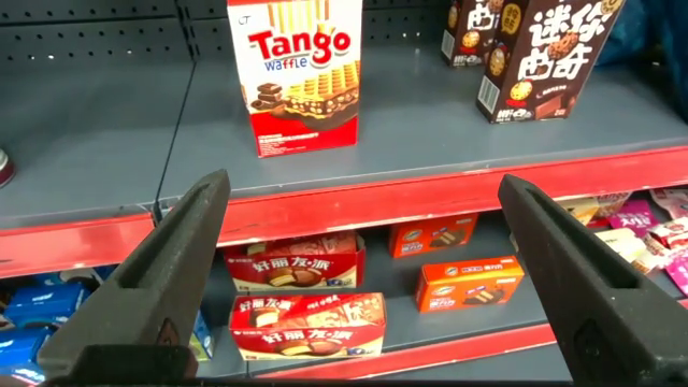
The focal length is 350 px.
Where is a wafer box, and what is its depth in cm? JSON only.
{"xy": [304, 74], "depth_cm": 28.0}
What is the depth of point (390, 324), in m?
0.610
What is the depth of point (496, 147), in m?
0.336
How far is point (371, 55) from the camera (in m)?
0.484
